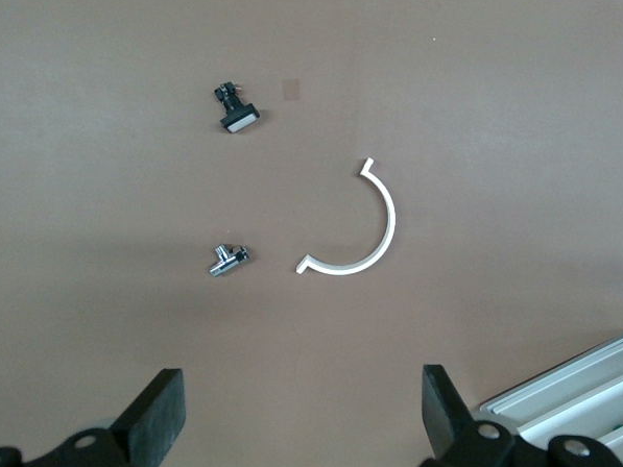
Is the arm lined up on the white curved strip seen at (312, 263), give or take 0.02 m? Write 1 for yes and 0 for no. 0
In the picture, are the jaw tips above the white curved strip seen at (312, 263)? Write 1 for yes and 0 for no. 0
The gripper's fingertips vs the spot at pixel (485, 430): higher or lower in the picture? higher
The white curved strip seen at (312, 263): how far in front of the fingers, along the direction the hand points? 0.422 m
